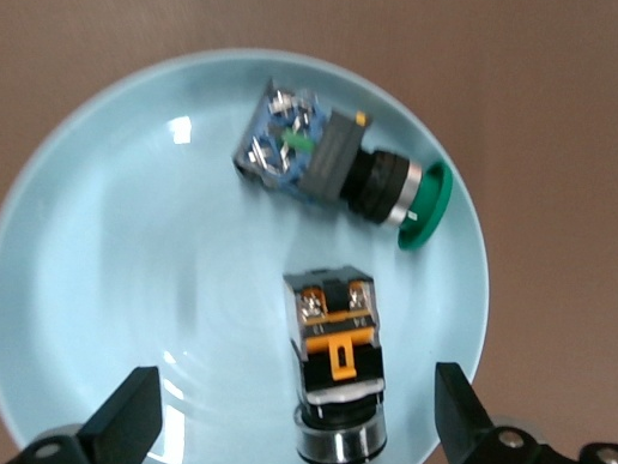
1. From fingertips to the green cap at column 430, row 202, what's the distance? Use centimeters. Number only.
7.9
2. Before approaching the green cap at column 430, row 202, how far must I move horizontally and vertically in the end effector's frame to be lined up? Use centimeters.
4.9 to the right / 5.9 up
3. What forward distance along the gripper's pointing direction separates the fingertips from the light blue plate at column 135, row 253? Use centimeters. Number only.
1.7
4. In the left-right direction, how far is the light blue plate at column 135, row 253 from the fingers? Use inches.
2.5 to the left
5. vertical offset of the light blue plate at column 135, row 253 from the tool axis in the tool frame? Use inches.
1.6 up
